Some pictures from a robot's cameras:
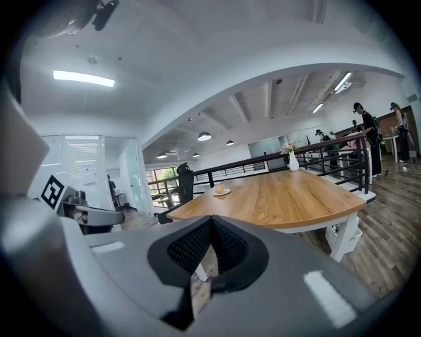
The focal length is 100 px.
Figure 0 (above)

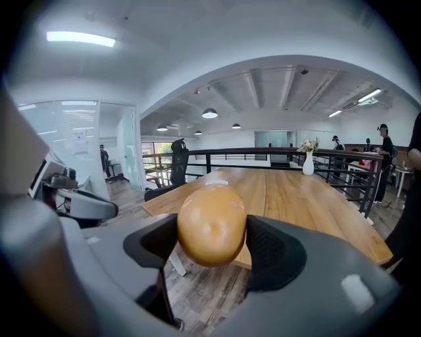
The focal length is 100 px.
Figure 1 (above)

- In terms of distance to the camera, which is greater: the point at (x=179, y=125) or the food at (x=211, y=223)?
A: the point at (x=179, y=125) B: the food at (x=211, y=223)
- A
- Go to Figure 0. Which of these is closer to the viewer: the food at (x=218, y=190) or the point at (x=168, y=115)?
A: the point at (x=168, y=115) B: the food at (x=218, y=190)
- B
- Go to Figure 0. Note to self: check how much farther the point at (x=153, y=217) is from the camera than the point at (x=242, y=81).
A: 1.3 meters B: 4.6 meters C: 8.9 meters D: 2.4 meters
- A
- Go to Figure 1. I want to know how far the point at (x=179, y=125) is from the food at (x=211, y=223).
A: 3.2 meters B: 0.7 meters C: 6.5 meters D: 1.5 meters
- C
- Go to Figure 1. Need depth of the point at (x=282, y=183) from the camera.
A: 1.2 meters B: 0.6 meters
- B
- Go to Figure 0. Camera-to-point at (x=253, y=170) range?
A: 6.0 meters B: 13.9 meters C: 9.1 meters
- A
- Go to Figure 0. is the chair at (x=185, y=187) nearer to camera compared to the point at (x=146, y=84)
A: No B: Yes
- B
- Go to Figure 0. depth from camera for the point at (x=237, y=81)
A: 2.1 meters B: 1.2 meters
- B
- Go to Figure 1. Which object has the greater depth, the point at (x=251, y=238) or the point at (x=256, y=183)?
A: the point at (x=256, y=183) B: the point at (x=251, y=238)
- A
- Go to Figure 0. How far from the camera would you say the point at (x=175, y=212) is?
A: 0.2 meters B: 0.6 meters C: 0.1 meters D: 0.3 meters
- B
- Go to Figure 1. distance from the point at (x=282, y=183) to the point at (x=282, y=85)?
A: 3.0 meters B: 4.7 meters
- B
